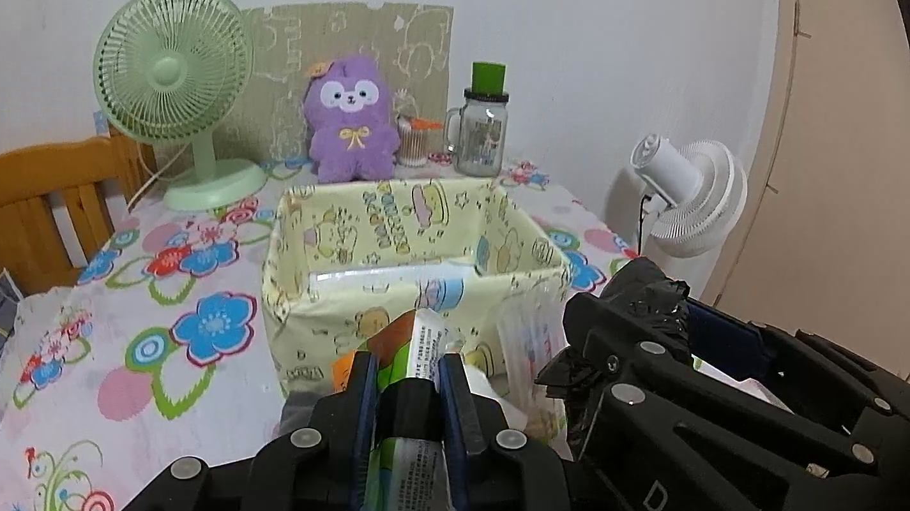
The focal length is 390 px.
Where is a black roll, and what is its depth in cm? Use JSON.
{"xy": [649, 286], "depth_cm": 12.3}
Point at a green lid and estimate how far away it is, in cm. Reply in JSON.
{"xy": [488, 79], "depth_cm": 54.4}
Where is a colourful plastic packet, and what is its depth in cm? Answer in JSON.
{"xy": [422, 340], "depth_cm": 11.6}
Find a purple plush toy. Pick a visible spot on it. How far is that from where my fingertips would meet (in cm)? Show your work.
Where the fingertips would meet: at (402, 364), depth ≈ 13.1 cm
Purple plush toy: at (352, 117), depth ≈ 55.7 cm
Forward = object depth - fingertip depth = 55.7 - 13.1 = 42.6 cm
Right of the fingertips ≈ -7.6 cm
Down from the fingertips ≈ -25.1 cm
Distance = √(forward² + right² + down²) = √(42.6² + (-7.6)² + (-25.1)²) = 50.0 cm
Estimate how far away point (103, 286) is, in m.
0.358
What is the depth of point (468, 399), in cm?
8.9
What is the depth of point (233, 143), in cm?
64.6
